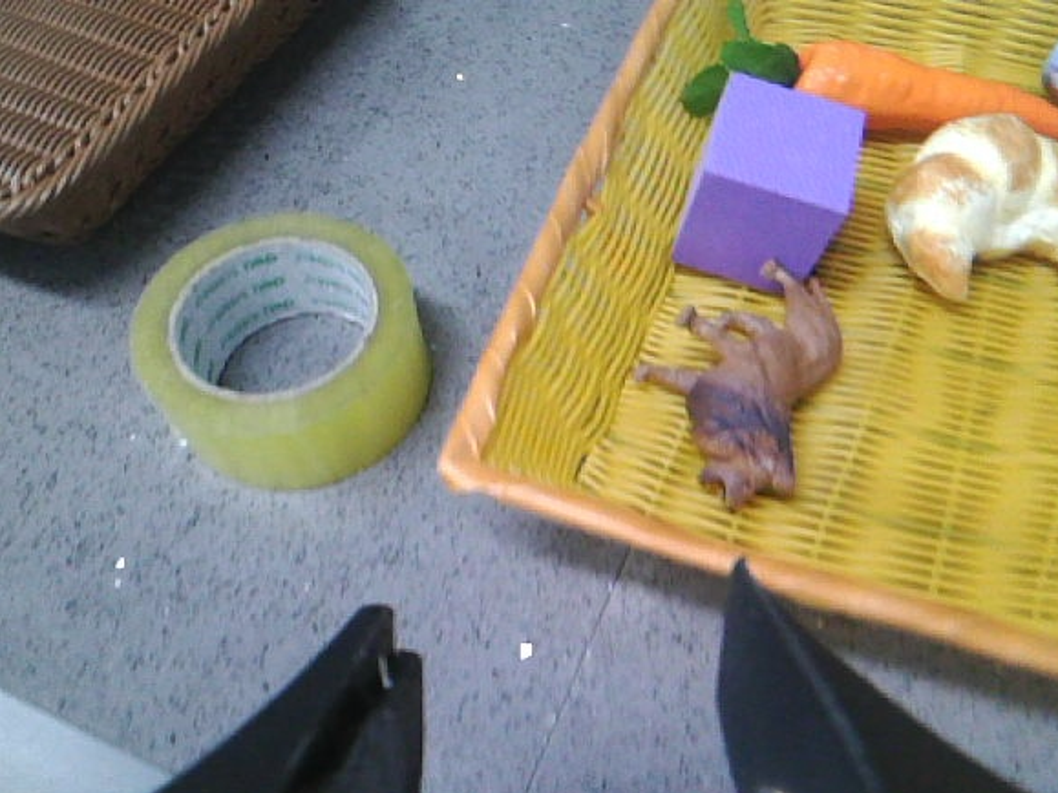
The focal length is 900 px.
How wide should I open the fingers to get around the tape? No need to be exact.
about 0.11 m
